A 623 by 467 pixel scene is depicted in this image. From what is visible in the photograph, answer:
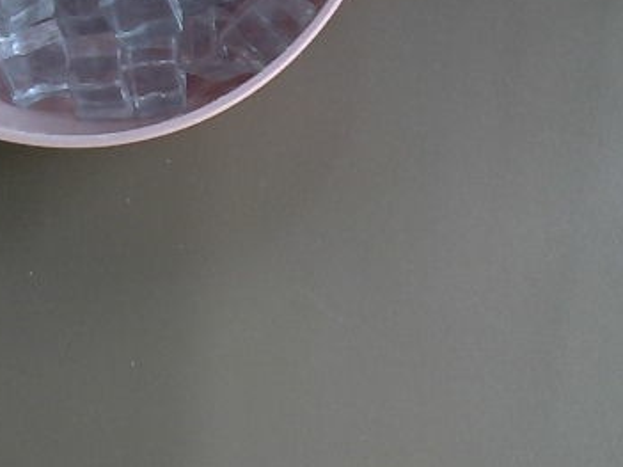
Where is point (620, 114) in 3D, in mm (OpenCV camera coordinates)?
(132, -51, 356)

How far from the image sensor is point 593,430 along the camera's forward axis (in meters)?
0.355

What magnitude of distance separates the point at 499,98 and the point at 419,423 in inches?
5.69

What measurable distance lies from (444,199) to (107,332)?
15.7 cm

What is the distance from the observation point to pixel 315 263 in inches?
13.97

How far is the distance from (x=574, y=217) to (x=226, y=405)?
0.172 meters

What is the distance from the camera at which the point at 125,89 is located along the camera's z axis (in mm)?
303

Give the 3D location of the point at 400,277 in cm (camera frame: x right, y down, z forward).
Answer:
(3.8, 1.9, 35.5)

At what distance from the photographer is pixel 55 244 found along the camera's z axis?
354 millimetres

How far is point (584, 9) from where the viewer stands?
1.170 feet

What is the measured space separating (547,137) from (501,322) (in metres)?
0.082

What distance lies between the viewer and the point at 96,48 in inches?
11.88

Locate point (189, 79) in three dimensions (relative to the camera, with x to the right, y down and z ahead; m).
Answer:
(-0.044, -0.055, 0.301)

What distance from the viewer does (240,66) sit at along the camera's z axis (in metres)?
0.291

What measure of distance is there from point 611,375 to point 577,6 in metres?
0.159

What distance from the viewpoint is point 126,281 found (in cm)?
35.4

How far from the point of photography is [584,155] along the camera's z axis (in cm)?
35.6

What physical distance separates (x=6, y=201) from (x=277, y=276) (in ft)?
0.395
